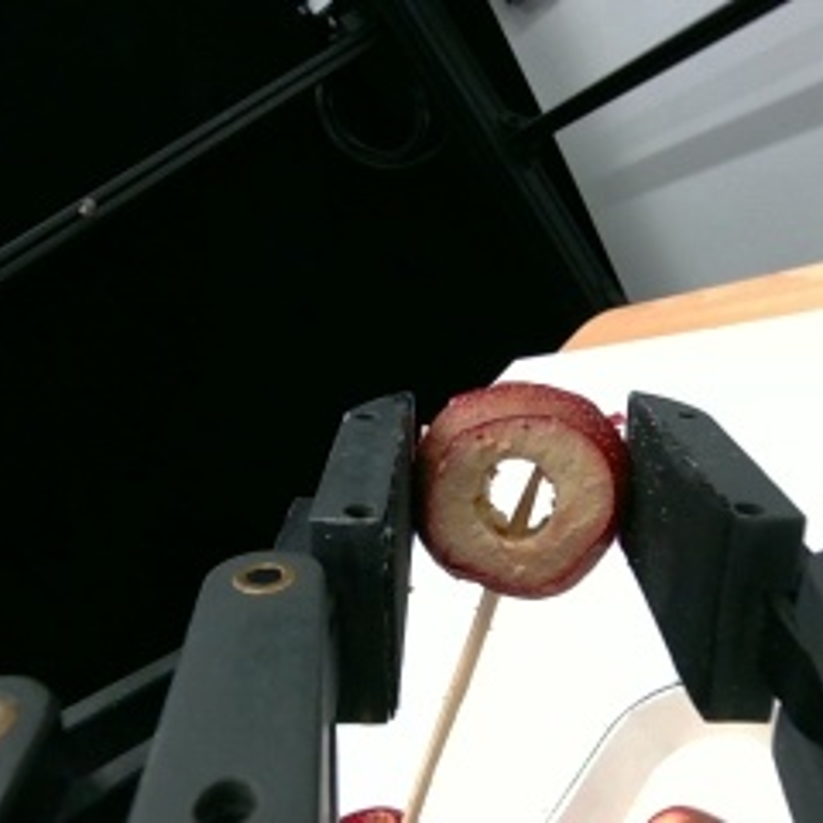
The fruit at pixel x=512, y=420 measures 0.027 metres across.
The fruit at pixel x=512, y=420 is at a depth of 0.095 metres.
